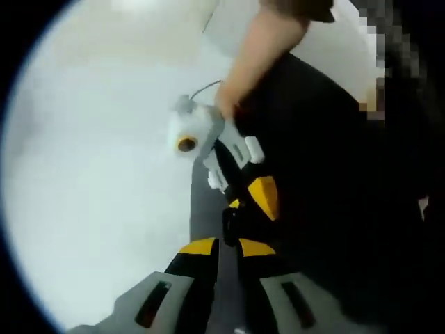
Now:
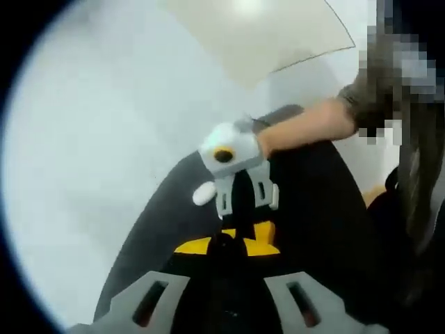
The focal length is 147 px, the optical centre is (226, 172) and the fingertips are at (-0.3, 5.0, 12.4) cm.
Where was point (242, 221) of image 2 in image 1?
[241, 187]
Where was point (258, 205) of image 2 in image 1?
[242, 167]
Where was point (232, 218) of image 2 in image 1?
[232, 188]
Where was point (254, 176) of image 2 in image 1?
[227, 140]
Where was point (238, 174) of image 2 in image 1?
[215, 146]
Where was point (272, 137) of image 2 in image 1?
[230, 90]
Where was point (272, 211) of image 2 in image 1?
[261, 162]
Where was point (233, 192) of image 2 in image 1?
[220, 165]
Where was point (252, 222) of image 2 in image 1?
[247, 183]
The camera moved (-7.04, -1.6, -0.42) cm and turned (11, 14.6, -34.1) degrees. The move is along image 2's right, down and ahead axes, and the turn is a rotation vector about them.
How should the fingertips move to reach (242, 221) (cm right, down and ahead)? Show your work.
In image 1: (241, 187)
Lens distortion: small
Without the rotation = (241, 187) rotated by (-11, -14.6, 34.1) degrees = (185, 210)
Disparity in x = 185 - 242 = -57 px
Pixels from centre = 185 - 226 = -41 px
Depth = (focal length * move right - pixels from centre * move ahead) / disparity = (147 * (-7.04) - (-41) * (-0.42)) / (-57) = (-1034.88 - 17.22) / (-57) = -1052.1 / (-57) = 18.5 cm
Right of the camera: about 2.0 cm
Down from the camera: about 6.5 cm
From the fingertips = (right, down, depth) - fingertips = (2.0, 6.5, 18.5) - (-0.3, 5.0, 12.4) = (2.3, 1.5, 6.1) cm
Between the fingers? no
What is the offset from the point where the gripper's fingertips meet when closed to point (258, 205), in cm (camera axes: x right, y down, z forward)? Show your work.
In image 1: (242, 167)
Lens distortion: small
Without the rotation = (242, 167) rotated by (-11, -14.6, 34.1) degrees = (198, 193)
Disparity in x = 198 - 258 = -60 px
Pixels from centre = 198 - 226 = -28 px
Depth = (focal length * move right - pixels from centre * move ahead) / disparity = (147 * (-7.04) - (-28) * (-0.42)) / (-60) = (-1034.88 - 11.76) / (-60) = -1046.64 / (-60) = 17.4 cm
Right of the camera: about 3.8 cm
Down from the camera: about 4.1 cm
From the fingertips = (right, down, depth) - fingertips = (3.8, 4.1, 17.4) - (-0.3, 5.0, 12.4) = (4.1, -0.9, 5.0) cm
Between the fingers? no
